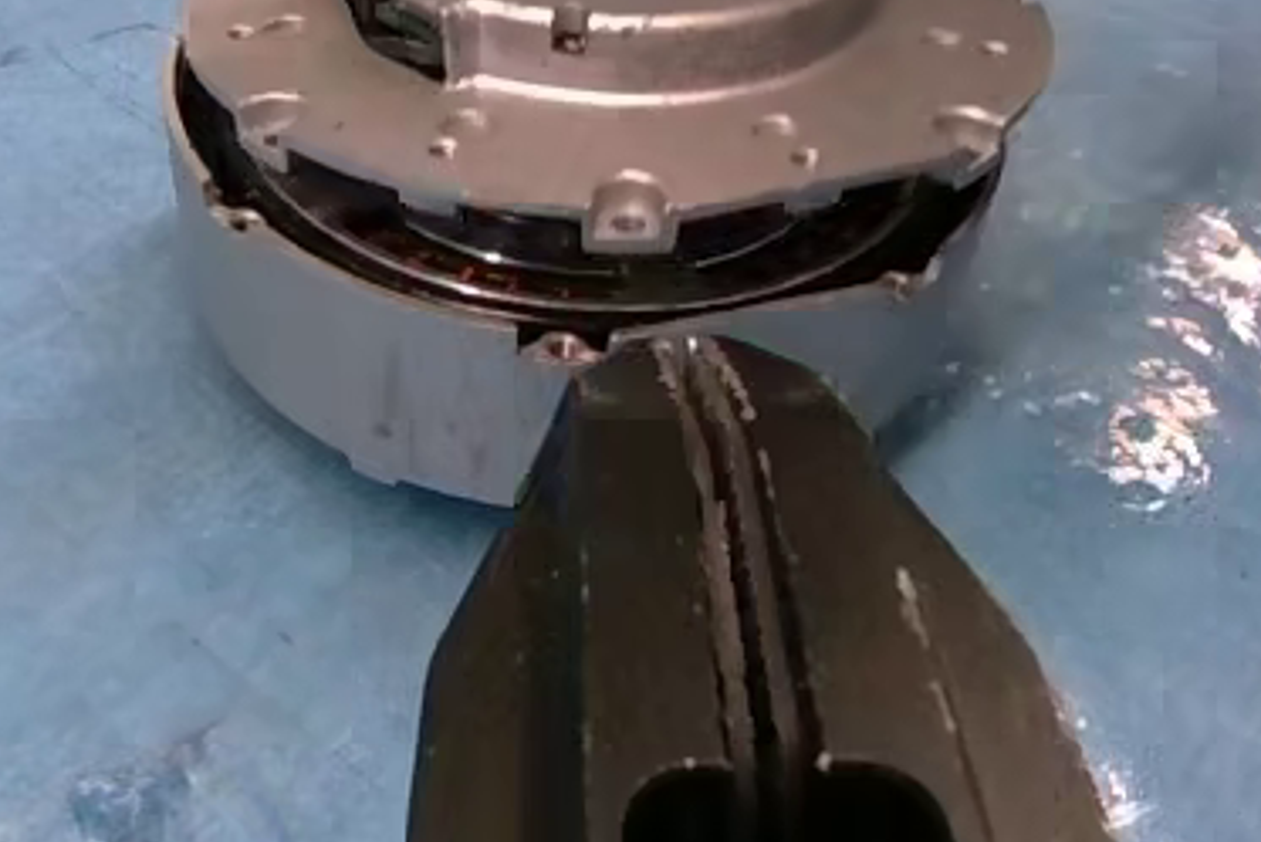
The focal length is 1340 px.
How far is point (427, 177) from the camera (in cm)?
12.0
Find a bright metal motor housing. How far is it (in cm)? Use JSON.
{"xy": [518, 106], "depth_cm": 12.8}
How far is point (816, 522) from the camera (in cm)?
7.2
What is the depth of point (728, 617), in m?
0.068
